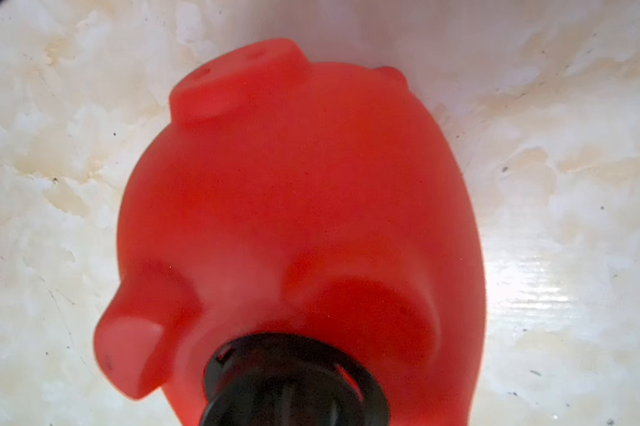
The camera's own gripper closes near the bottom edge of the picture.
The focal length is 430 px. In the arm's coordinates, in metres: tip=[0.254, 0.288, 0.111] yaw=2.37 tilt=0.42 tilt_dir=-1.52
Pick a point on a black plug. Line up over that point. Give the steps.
Black plug: at (368, 408)
Spot straight below the gripper: (356, 247)
Gap right in the picture ≈ 0.018 m
Gap up in the picture ≈ 0.002 m
Picture right, in the arm's axes = (cos(yaw), sin(yaw)) = (cos(2.37), sin(2.37)) = (-0.717, 0.697)
Picture up, in the arm's axes = (-sin(yaw), cos(yaw)) = (-0.697, -0.717)
Move = gap right × picture right + gap up × picture up = 0.018 × (-0.717, 0.697) + 0.002 × (-0.697, -0.717) = (-0.014, 0.011) m
New position = tip + move = (0.254, 0.288) + (-0.014, 0.011) = (0.240, 0.299) m
Length of the move = √((-0.014)² + 0.011²) = 0.018 m
Lined up before moving (within 0.02 m)? 0.018 < 0.02, so yes
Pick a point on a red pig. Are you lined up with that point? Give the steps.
Red pig: at (303, 208)
Spot straight below the gripper: (356, 247)
Gap right in the picture ≈ 0.002 m
Gap up in the picture ≈ 0.042 m
Picture right, in the arm's axes = (cos(yaw), sin(yaw)) = (cos(2.37), sin(2.37)) = (-0.717, 0.697)
Picture up, in the arm's axes = (-sin(yaw), cos(yaw)) = (-0.697, -0.717)
Move = gap right × picture right + gap up × picture up = 0.002 × (-0.717, 0.697) + 0.042 × (-0.697, -0.717) = (-0.031, -0.029) m
New position = tip + move = (0.254, 0.288) + (-0.031, -0.029) = (0.223, 0.259) m
Length of the move = √((-0.031)² + (-0.029)²) = 0.042 m
Lined up (within 0.02 m)? 0.042 ≥ 0.02, so no
